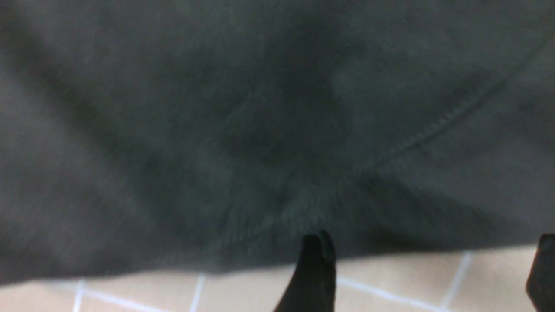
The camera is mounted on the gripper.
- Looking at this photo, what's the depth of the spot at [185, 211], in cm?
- Estimated at 15.4cm.
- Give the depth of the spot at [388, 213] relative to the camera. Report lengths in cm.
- Around 14.6cm.
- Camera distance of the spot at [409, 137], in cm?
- Somewhere near 14.2cm.
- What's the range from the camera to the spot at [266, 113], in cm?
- The depth is 14.3cm.
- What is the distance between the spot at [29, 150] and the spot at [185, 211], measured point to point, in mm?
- 63mm
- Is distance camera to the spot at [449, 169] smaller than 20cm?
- Yes.
